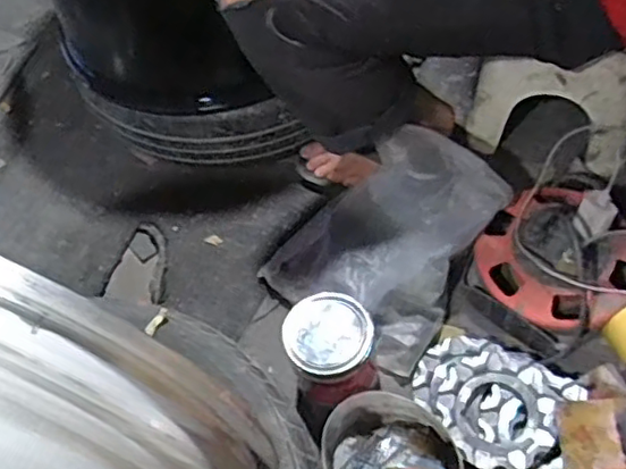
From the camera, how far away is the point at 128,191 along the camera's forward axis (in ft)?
3.662

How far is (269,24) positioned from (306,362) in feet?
1.199

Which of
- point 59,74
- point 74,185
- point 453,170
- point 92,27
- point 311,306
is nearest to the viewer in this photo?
point 311,306

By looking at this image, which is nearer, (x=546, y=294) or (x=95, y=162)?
(x=546, y=294)

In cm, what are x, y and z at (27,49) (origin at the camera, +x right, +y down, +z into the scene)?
(-53.3, -34.5, 129.2)

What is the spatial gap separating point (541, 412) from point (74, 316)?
57.9 cm

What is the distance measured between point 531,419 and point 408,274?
0.733 ft

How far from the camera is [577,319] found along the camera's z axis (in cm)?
81.2

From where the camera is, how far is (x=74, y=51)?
1.032 m

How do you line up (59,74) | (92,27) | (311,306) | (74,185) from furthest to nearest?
(59,74) > (74,185) > (92,27) > (311,306)

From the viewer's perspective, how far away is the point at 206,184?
111.1 centimetres

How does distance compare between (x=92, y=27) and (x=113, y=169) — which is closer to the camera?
(x=92, y=27)

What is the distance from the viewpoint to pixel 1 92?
124.3 centimetres

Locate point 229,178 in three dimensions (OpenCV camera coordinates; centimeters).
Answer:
(-13.3, -8.9, 110.5)

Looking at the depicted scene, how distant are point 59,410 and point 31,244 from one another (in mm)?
711

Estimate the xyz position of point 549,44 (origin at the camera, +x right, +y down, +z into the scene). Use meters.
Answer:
(0.277, -0.222, 0.798)

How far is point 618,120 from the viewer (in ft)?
3.067

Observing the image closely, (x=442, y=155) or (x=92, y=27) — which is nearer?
(x=442, y=155)

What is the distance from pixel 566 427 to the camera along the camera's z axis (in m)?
0.777

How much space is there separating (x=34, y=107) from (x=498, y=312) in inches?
33.95

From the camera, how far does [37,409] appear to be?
0.394 meters

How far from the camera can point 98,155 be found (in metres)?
1.149

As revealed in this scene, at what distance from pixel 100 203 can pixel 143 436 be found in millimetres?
726
